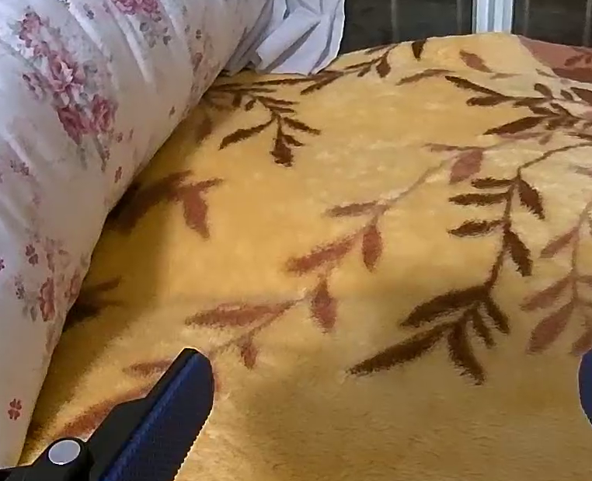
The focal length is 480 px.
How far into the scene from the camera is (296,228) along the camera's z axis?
344 millimetres

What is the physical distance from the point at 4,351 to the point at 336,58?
560mm

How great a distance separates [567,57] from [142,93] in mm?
545

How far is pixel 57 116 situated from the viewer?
0.24 metres

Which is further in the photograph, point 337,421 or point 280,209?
point 280,209

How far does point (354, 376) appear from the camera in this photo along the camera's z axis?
0.24 metres

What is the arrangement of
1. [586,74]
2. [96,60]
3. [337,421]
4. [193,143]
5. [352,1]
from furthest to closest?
1. [352,1]
2. [586,74]
3. [193,143]
4. [96,60]
5. [337,421]

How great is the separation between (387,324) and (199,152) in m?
0.25

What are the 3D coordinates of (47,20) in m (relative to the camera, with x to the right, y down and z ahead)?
(-0.160, -0.129, 0.243)

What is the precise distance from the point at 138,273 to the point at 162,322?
68mm

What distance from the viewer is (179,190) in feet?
1.30

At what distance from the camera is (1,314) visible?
189mm

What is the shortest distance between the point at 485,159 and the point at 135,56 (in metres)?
0.30

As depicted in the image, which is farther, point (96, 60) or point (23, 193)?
point (96, 60)

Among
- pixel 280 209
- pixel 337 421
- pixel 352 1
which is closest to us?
pixel 337 421

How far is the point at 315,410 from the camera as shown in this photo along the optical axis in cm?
21.9

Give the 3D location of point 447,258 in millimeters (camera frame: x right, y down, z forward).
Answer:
(99, 12, 302)

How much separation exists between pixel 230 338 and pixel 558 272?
0.700 feet

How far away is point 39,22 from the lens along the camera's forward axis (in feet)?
0.78

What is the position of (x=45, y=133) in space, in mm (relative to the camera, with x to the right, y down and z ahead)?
(-142, -56, 235)

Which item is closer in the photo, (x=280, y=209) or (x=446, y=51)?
(x=280, y=209)

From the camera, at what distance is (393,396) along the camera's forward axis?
0.726 feet

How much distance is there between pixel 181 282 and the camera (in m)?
0.33
